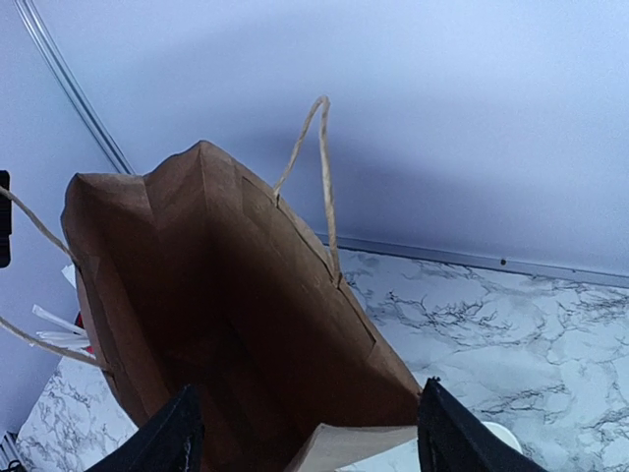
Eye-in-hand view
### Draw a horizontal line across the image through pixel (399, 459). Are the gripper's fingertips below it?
No.

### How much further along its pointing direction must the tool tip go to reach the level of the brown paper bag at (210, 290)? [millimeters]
The brown paper bag at (210, 290) is 246 millimeters ahead.

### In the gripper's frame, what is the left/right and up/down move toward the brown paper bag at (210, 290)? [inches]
The in-plane displacement from the gripper axis to the brown paper bag at (210, 290) amounts to 4.3 inches to the left and 5.3 inches down.

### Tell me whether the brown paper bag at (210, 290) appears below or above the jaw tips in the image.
In the image, the brown paper bag at (210, 290) is above the jaw tips.

